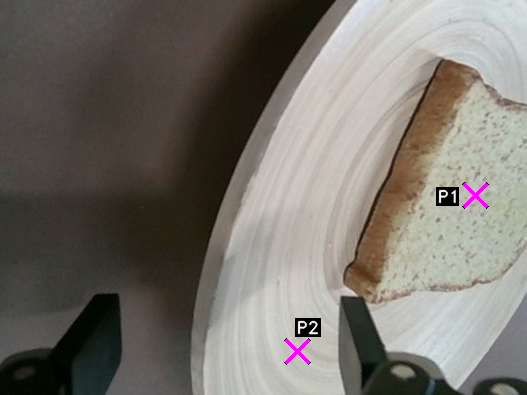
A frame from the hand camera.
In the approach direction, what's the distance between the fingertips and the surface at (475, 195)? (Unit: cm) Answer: 11.6 centimeters.
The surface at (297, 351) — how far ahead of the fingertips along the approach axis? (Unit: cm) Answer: 7.5 centimeters.
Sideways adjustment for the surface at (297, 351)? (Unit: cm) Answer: 2.7 centimeters to the right.
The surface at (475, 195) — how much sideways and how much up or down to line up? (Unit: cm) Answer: 12.4 centimeters to the right, 2.3 centimeters up.
